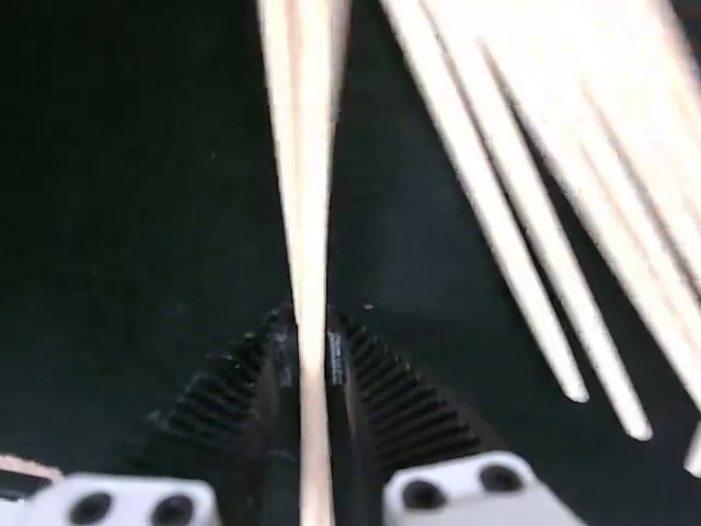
The spot at pixel [138, 272] sits 12.7 centimetres from the camera.
The z-distance from the camera to the spot at pixel [27, 438] is 14.9 centimetres.
The distance between the lens and the spot at pixel [571, 482] is 16.8 centimetres.
